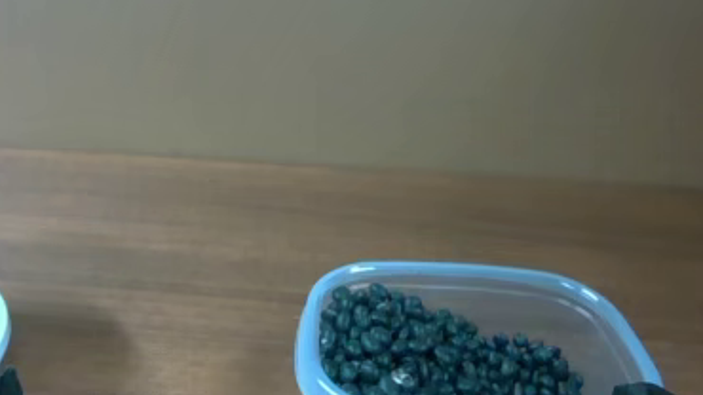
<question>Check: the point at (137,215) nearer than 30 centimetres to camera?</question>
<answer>no</answer>
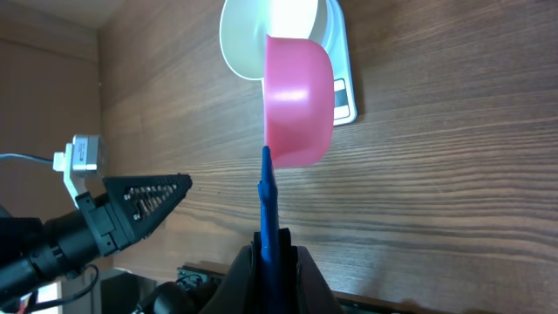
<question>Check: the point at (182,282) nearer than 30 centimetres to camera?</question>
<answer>no</answer>
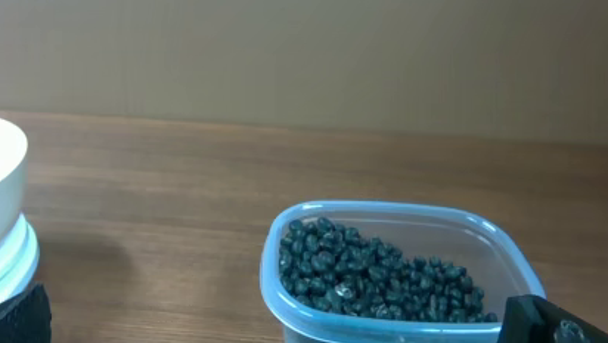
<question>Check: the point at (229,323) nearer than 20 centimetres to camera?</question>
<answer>no</answer>
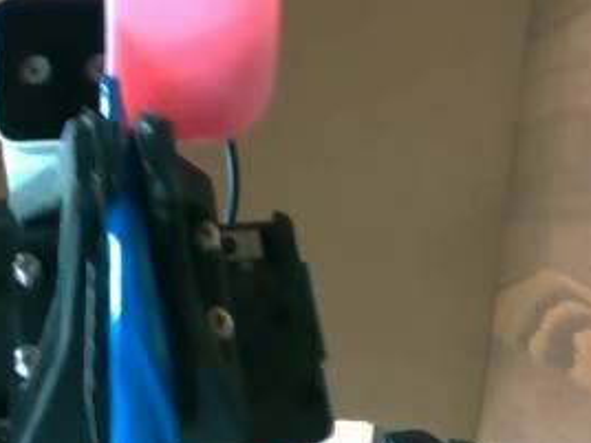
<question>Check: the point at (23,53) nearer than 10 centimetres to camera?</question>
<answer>no</answer>
